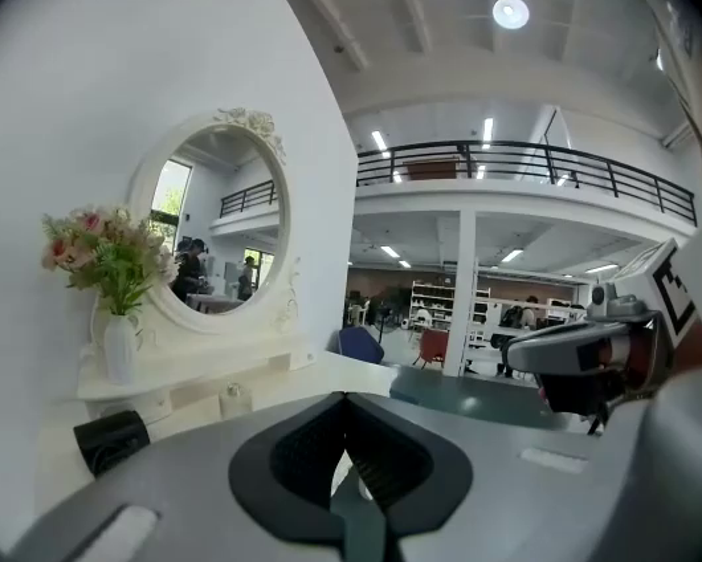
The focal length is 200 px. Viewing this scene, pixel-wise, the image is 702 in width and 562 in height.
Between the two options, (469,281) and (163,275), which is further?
(469,281)

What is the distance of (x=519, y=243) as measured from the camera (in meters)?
3.653

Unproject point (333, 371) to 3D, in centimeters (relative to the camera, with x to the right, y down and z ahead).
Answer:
(-6.4, 33.0, 67.8)

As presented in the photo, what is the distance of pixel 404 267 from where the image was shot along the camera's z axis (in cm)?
585.9

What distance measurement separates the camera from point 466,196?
2.569m

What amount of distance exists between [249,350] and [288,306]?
0.789ft

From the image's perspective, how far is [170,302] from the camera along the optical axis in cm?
36.5

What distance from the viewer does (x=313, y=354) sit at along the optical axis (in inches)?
27.79

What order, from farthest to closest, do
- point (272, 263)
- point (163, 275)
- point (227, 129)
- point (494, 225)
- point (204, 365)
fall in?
point (494, 225)
point (272, 263)
point (227, 129)
point (204, 365)
point (163, 275)

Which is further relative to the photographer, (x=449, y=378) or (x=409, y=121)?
(x=409, y=121)

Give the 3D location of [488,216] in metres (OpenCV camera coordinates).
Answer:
(2.017, -0.980, 2.620)

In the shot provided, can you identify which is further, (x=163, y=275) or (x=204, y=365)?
(x=204, y=365)

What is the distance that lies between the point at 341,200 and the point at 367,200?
89.03 inches

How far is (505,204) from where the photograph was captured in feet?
7.683

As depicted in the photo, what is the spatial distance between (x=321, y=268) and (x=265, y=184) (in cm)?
46.2

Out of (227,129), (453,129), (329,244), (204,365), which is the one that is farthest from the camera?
(453,129)

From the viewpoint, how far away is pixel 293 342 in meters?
0.692

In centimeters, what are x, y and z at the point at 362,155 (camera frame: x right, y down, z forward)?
(22.0, -231.3, 342.3)

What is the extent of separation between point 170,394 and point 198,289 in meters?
0.281

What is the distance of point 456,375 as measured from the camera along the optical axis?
2.505 m

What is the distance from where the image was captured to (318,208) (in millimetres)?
914

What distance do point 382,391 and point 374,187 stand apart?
318.0cm

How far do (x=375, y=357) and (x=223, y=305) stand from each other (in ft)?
3.428
